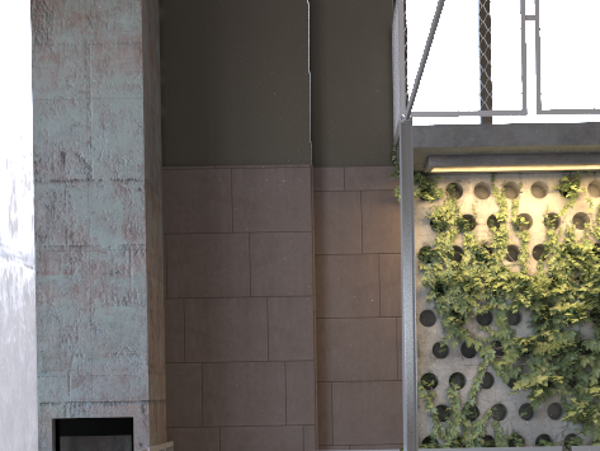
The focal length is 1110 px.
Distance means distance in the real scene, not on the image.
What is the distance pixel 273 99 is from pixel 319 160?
23.0 inches

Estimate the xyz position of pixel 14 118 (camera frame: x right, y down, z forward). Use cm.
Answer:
(-53, -19, 215)

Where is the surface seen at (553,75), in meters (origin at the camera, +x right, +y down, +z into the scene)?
(2.05, -1.19, 9.18)

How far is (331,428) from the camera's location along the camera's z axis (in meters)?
8.64

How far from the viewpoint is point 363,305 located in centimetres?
878

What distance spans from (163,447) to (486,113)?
3.34m

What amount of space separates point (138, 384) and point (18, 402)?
585cm

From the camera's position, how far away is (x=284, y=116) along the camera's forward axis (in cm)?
891

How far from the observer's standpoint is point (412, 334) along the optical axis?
555cm

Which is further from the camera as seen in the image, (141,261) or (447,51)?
(447,51)

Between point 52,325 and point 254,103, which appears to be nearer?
point 52,325

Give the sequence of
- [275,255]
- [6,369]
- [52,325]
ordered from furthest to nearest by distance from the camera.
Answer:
[275,255] → [52,325] → [6,369]

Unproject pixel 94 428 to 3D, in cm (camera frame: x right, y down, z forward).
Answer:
(-147, 145, 788)

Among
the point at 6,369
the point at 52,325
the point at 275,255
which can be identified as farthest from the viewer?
the point at 275,255

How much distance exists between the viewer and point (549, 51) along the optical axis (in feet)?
30.2

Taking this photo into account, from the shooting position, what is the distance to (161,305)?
28.2 feet

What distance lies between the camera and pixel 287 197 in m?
8.80

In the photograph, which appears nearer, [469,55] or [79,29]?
[79,29]

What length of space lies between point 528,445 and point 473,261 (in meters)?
1.53

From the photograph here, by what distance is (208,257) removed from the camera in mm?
8749

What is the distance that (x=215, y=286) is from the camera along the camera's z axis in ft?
28.6

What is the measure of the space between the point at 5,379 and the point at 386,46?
291 inches

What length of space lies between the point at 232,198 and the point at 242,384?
56.9 inches
